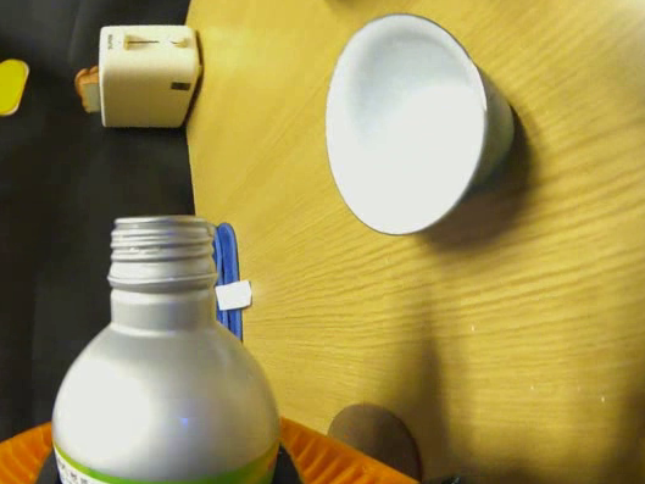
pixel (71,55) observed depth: 0.616 m.
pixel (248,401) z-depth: 0.089 m.
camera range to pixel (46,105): 0.528 m.
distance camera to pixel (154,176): 0.609 m.
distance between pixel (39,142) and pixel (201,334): 0.620 m.
